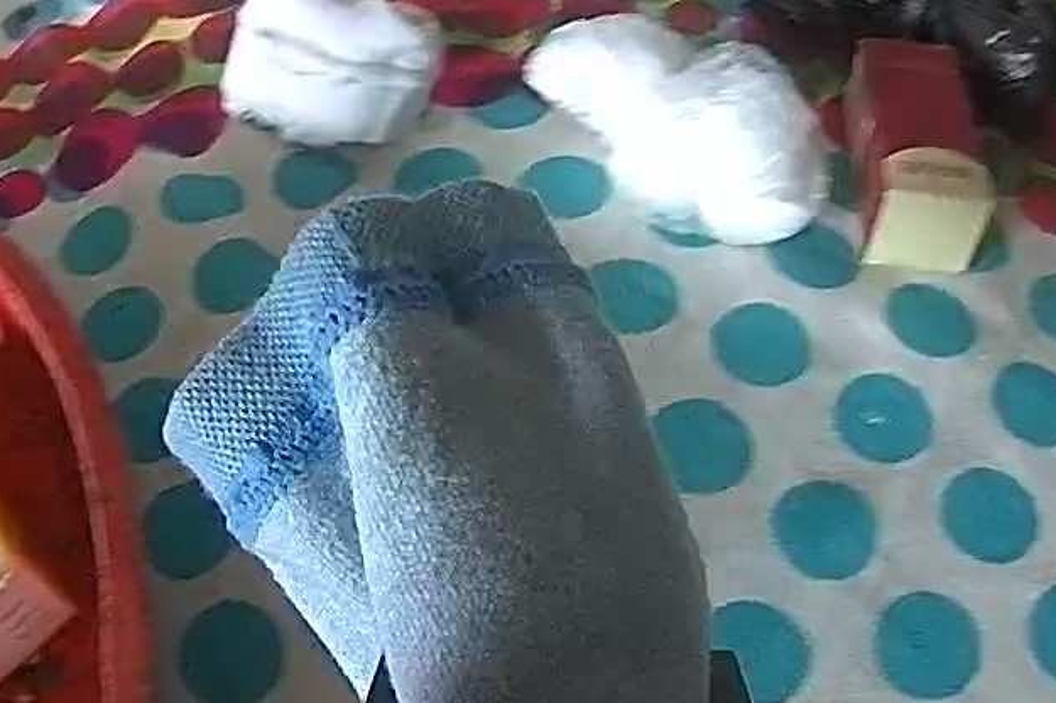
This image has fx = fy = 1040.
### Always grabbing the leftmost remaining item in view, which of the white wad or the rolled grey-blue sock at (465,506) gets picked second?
the white wad

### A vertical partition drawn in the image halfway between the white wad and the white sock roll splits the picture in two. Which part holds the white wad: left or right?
right

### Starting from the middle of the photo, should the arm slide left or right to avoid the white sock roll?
right

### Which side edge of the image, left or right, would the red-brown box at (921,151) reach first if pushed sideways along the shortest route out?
right

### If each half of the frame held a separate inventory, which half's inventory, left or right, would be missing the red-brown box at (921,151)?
left

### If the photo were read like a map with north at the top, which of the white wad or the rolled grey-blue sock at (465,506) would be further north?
the white wad

